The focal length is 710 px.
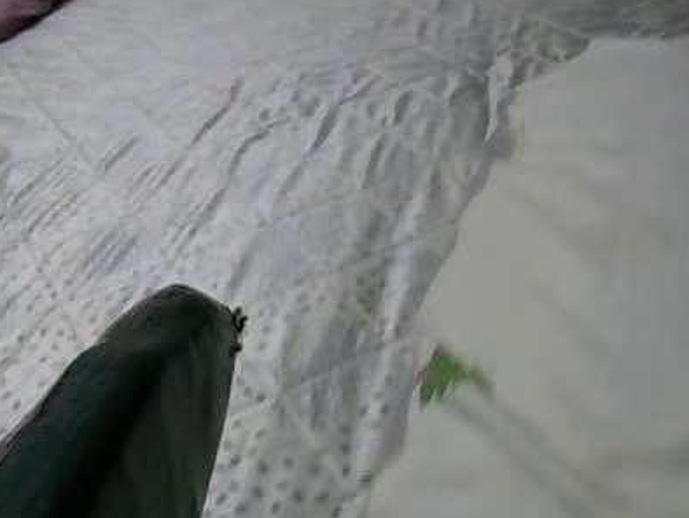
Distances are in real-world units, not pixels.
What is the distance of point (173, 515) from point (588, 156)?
15.46 inches

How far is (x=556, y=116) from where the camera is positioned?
49.2 cm

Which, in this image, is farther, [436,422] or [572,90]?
[572,90]

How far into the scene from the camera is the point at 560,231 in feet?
1.243

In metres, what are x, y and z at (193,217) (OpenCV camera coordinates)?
(-0.149, -0.040, 0.734)

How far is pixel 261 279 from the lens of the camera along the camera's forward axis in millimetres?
639

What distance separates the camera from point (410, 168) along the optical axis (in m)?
0.762

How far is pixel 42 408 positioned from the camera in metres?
0.071

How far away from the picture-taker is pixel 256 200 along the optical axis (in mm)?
748

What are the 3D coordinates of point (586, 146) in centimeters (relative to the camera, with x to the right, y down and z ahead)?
(15.2, -7.0, 43.5)

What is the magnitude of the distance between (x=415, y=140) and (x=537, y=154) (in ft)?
1.173

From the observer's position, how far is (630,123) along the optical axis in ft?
1.424

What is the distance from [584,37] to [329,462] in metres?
0.763

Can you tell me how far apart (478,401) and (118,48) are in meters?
0.994

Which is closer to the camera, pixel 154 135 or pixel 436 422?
pixel 436 422

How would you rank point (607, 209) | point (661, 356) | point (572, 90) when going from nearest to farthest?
point (661, 356) < point (607, 209) < point (572, 90)

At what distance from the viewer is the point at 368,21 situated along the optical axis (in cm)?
112.3

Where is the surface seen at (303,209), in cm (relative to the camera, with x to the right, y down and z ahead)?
(-3.9, -4.9, 72.3)

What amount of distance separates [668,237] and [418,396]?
0.485 ft

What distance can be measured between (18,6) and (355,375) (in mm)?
1063

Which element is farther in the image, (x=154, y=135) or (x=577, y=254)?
(x=154, y=135)

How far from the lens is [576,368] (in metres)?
0.307

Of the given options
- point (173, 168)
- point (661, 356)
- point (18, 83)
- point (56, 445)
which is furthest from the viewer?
point (18, 83)
